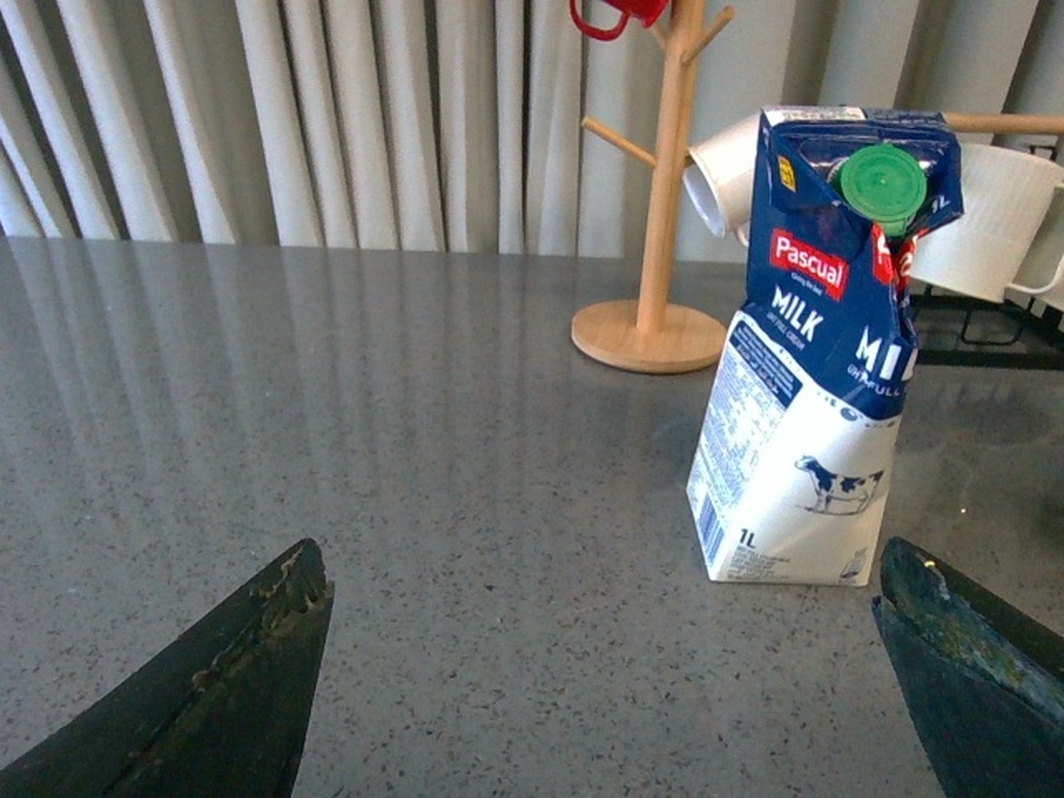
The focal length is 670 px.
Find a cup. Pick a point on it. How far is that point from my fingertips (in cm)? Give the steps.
Where the fingertips would meet: pixel (589, 548), depth ≈ 10.2 cm
Cup: pixel (973, 256), depth ≈ 46.1 cm
Forward = object depth − fingertip depth = 46.1 − 10.2 = 35.9 cm
Right of the fingertips ≈ 30.1 cm
Down from the fingertips ≈ -12.8 cm
Distance = √(forward² + right² + down²) = √(35.9² + 30.1² + (-12.8)²) = 48.6 cm
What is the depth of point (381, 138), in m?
0.679
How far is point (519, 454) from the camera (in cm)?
39.4
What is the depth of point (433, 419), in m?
0.424
